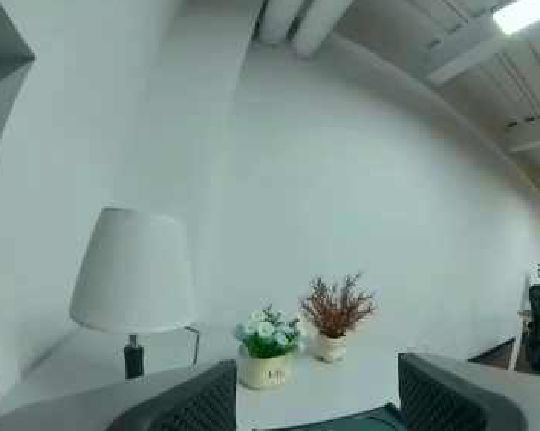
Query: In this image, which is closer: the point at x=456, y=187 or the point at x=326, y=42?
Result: point at x=326, y=42
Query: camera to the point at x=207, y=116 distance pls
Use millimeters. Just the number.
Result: 985
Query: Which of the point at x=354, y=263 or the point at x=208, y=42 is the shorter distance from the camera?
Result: point at x=208, y=42
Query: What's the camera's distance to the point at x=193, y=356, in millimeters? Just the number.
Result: 579
